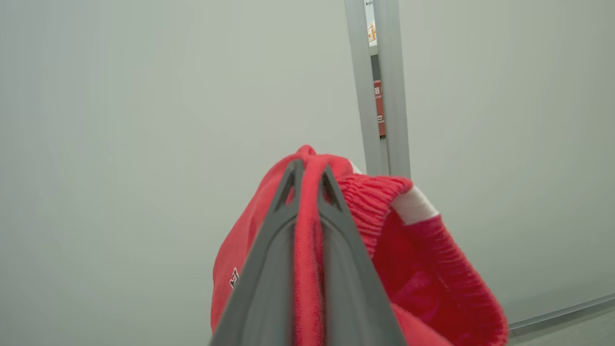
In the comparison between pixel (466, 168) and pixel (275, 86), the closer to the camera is pixel (275, 86).
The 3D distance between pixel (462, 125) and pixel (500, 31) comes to 0.166 m.
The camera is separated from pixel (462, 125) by 0.505 m.
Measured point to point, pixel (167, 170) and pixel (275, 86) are 0.239 m apart.
